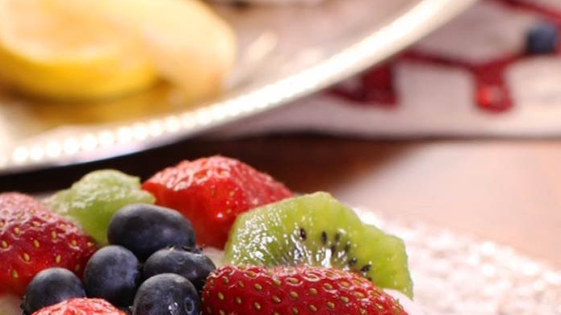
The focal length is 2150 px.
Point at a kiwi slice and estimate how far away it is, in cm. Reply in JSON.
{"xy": [320, 240], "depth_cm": 36.7}
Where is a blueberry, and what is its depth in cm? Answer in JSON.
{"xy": [150, 230], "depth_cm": 35.6}
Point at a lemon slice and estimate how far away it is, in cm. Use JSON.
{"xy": [102, 35], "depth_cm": 55.2}
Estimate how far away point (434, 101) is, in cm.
57.1
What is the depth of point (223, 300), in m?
0.34
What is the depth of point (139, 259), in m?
0.36
